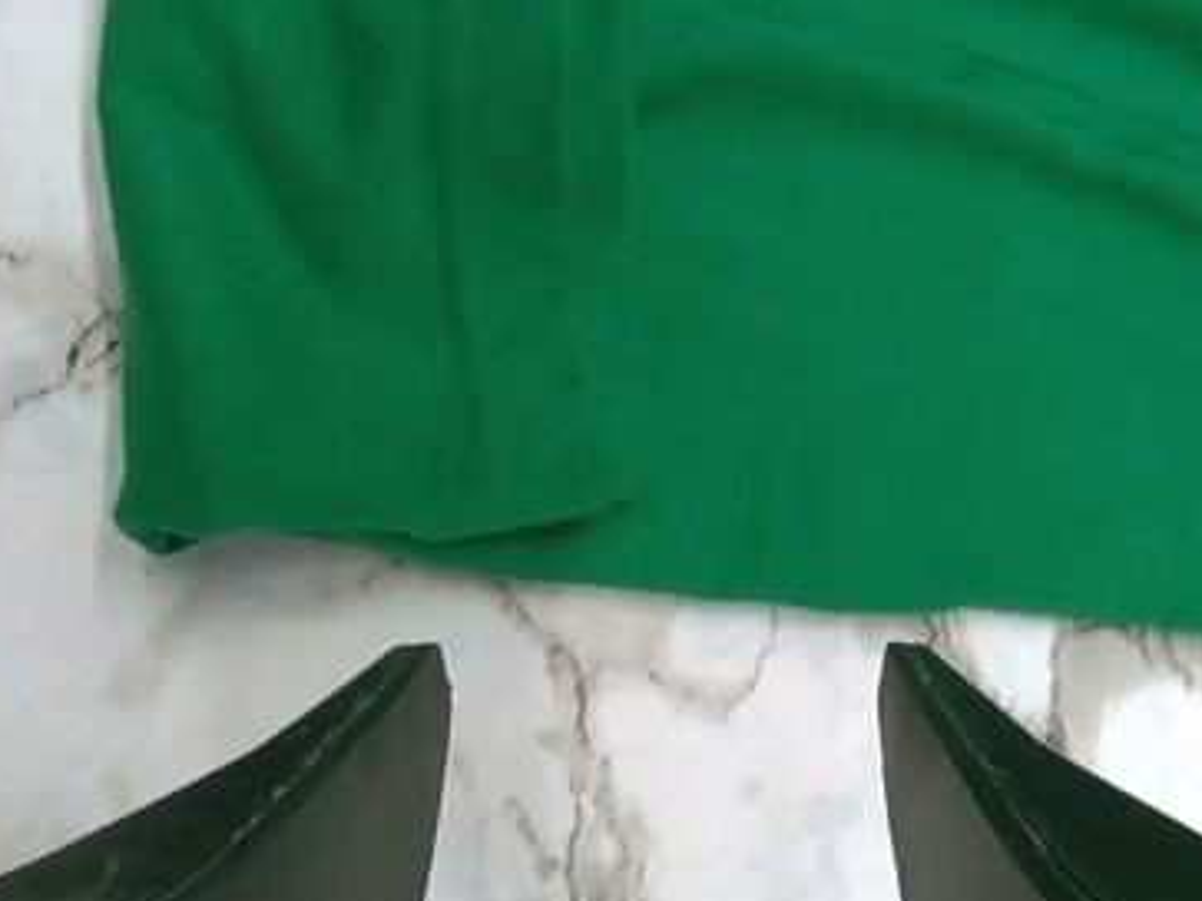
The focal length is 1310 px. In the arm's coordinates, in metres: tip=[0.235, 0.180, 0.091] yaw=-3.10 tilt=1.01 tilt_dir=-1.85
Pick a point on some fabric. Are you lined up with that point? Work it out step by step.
Fabric: at (816, 154)
Spot straight below the gripper: (467, 652)
Offset right in the image ≈ 0.063 m
Offset up in the image ≈ 0.090 m
Image right, in the arm's axes = (cos(yaw), sin(yaw)) = (cos(-3.10), sin(-3.10)) = (-0.999, -0.042)
Image up, in the arm's axes = (-sin(yaw), cos(yaw)) = (0.042, -0.999)
Move = offset right × image right + offset up × image up = 0.063 × (-0.999, -0.042) + 0.090 × (0.042, -0.999) = (-0.059, -0.093) m
New position = tip + move = (0.235, 0.180) + (-0.059, -0.093) = (0.176, 0.087) m
Length of the move = √((-0.059)² + (-0.093)²) = 0.110 m
Lined up (within 0.02 m)? 0.110 ≥ 0.02, so no
